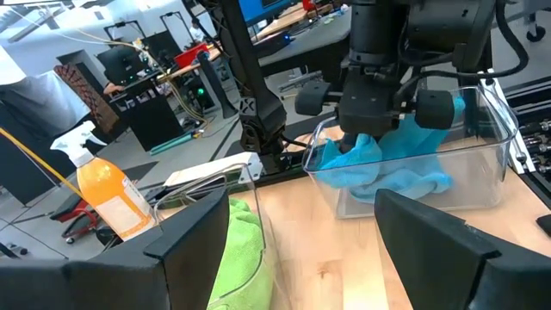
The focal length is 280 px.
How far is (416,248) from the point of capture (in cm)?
8.0

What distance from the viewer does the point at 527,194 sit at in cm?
33.3

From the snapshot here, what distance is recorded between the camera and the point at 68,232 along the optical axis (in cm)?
288.8

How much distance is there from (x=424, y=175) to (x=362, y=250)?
0.12 meters

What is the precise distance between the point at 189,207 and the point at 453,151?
0.31 metres

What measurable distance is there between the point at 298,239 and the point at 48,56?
6.83 m

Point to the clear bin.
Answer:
(482, 176)

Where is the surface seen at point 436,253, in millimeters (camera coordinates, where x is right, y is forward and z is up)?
(41, 72, -25)

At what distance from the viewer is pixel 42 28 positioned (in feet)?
16.59

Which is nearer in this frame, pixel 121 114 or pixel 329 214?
pixel 329 214

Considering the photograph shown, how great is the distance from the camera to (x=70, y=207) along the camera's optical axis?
9.263 feet

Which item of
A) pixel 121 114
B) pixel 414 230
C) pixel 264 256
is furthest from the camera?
pixel 121 114

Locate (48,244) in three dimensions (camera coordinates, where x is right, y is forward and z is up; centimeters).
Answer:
(-248.4, 299.0, -94.7)

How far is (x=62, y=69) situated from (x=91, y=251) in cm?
478.2

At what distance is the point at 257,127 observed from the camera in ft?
1.70

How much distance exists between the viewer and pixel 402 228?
0.285 feet

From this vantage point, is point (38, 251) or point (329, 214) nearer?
point (329, 214)

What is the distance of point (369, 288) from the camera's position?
31.6cm
